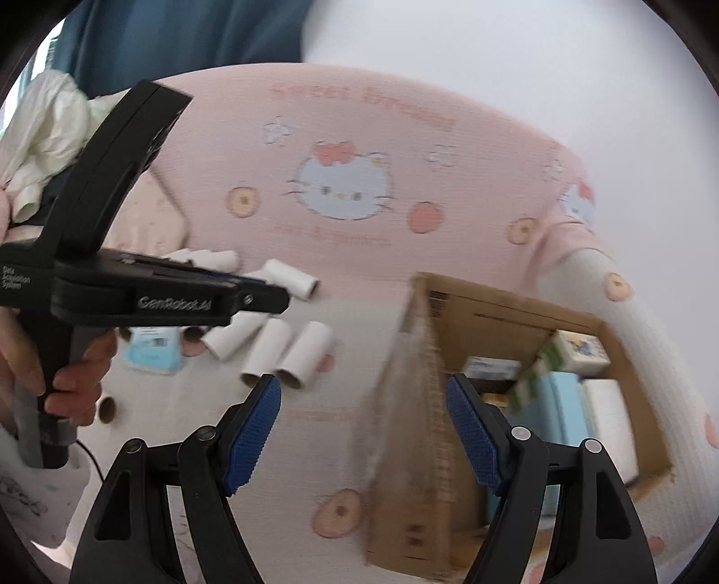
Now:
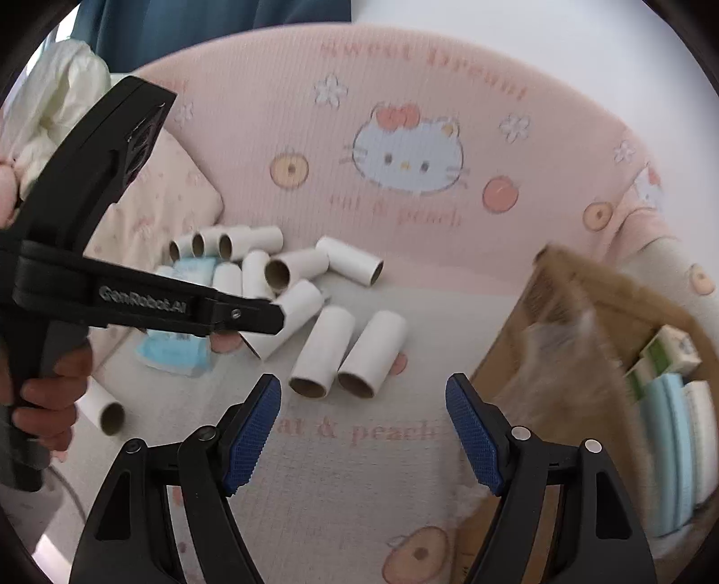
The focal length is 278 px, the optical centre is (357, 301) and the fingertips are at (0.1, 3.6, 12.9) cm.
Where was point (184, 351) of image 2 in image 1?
[162, 356]
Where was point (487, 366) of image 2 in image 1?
[391, 366]
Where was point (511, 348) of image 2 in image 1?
[404, 352]
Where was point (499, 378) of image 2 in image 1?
[398, 376]
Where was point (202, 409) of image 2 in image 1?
[176, 402]
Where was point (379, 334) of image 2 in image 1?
[309, 339]
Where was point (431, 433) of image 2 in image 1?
[348, 417]
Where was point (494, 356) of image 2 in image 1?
[395, 358]
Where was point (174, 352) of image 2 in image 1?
[153, 357]
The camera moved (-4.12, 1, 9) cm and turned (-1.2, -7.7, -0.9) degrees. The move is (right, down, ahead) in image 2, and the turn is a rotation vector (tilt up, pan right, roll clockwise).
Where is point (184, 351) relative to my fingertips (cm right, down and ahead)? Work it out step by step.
In image 1: (162, 356)
Lens distortion: too large to triangulate
Estimated depth: about 27.6 cm
Right of the camera: about -20.2 cm
Down from the camera: about 5.9 cm
From the fingertips = (right, down, depth) - fingertips = (-20.2, 5.9, 27.6) - (0.1, 3.6, 12.9) = (-20.3, 2.3, 14.7) cm
Between the fingers? no
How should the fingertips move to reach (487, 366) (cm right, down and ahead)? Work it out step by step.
In image 1: (391, 366)
Lens distortion: too large to triangulate
Estimated depth: about 22.1 cm
Right of the camera: about 11.5 cm
Down from the camera: about 5.7 cm
From the fingertips = (right, down, depth) - fingertips = (11.5, 5.7, 22.1) - (0.1, 3.6, 12.9) = (11.4, 2.1, 9.2) cm
Between the fingers? no
